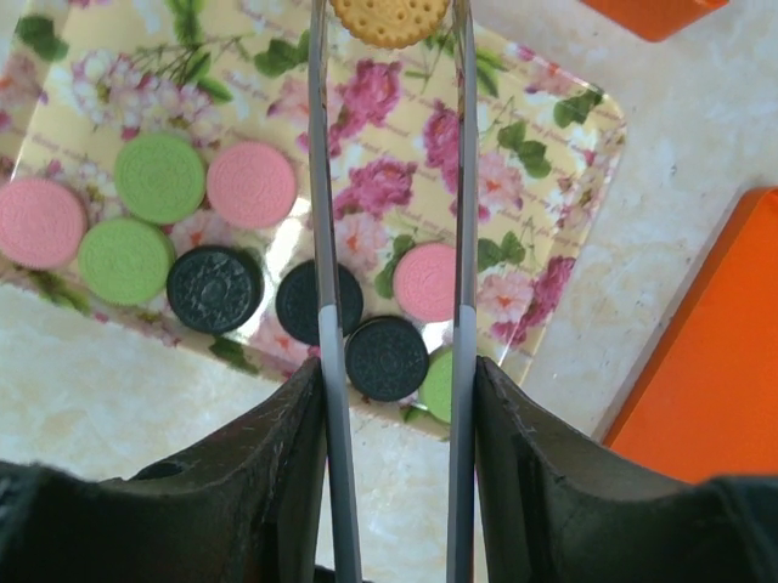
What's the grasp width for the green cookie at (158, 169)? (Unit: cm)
4.4
